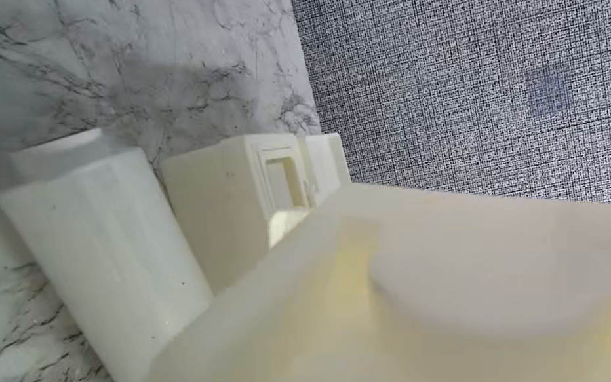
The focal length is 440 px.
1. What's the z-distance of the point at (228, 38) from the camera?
About 0.501 m.
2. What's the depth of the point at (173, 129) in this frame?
About 0.401 m.
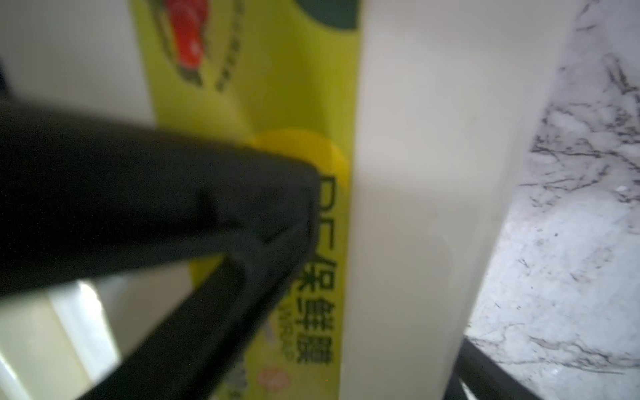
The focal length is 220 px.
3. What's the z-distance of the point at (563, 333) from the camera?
About 0.148 m.
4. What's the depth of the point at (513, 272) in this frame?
About 0.138 m.
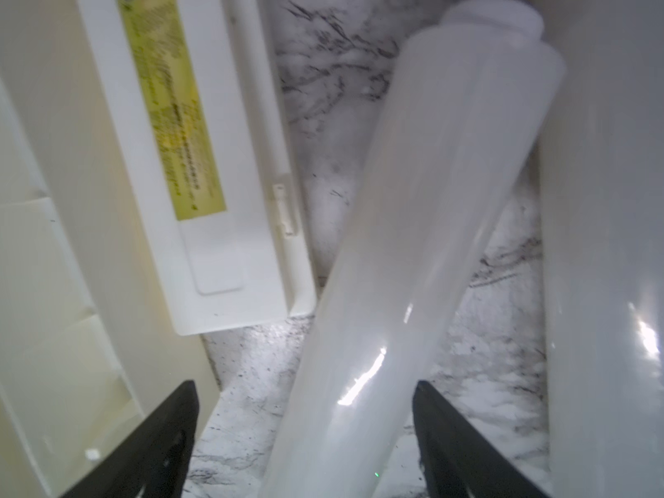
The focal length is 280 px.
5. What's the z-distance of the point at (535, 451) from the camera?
About 0.203 m.
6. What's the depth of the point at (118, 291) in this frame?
About 0.132 m.
